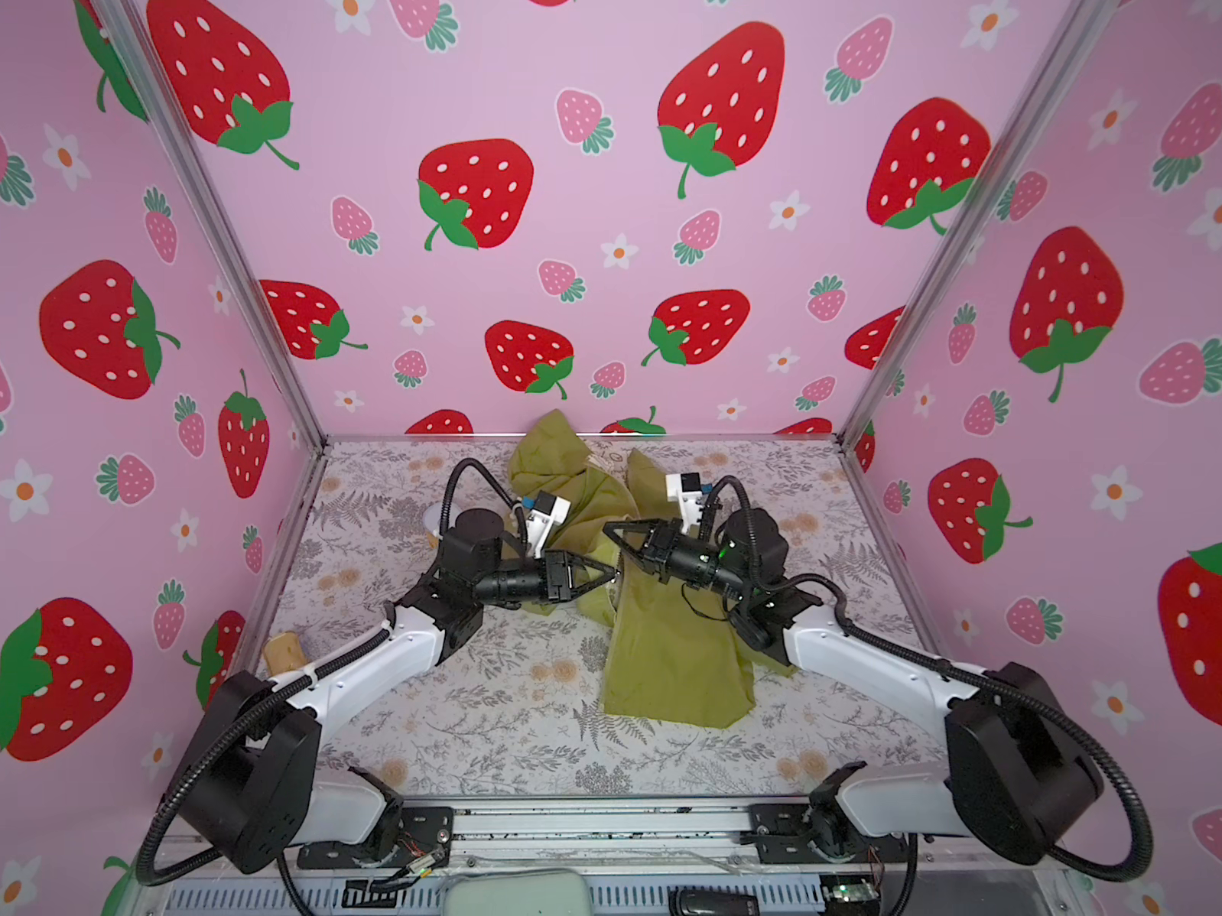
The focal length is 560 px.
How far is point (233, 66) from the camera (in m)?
0.751
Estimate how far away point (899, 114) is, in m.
0.800
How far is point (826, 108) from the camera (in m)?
0.792
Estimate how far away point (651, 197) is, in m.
0.891
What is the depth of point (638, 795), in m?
0.796
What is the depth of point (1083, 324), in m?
0.713
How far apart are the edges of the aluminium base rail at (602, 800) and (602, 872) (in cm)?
8.4
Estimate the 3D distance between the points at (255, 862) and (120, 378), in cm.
61.3
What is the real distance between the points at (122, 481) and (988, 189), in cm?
130.3
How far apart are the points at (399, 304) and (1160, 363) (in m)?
1.065
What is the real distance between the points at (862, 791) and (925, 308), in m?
0.830
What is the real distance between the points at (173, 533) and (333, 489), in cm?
35.8
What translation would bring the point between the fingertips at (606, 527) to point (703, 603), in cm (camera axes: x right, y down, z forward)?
11.9, 9.4, -5.8
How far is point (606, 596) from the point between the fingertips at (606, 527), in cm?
17.6
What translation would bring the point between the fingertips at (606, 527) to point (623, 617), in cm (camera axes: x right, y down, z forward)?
4.2, 15.6, 13.9
